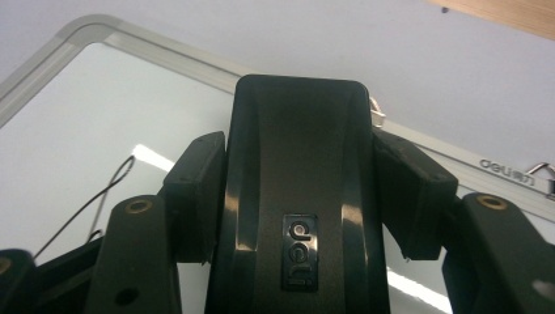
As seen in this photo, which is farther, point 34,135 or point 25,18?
point 25,18

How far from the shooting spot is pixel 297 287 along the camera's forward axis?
69 mm

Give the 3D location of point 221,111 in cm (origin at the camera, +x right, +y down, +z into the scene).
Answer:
(-2.6, -2.1, 13.2)

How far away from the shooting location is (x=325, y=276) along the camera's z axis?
7.0 cm

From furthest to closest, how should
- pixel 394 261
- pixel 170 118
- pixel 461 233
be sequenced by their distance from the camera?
pixel 170 118, pixel 394 261, pixel 461 233

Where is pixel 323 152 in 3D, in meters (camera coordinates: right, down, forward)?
(0.014, -0.001, 0.083)

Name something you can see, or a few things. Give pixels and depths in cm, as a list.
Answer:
- black eraser [295,196]: 7.8 cm
- drawing [98,196]: 11.4 cm

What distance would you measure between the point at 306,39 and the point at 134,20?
10.6cm

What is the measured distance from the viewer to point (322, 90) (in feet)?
0.30

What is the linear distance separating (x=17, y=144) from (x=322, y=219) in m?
0.14

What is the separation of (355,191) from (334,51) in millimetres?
111

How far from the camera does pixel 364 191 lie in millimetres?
80

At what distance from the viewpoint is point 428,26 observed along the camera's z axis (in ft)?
0.57

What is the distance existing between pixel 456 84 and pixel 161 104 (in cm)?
15.6

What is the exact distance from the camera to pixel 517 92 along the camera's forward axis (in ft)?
0.51

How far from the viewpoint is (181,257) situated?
0.237 feet

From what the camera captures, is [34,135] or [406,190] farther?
[34,135]

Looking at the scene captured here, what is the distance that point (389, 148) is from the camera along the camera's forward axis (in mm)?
83
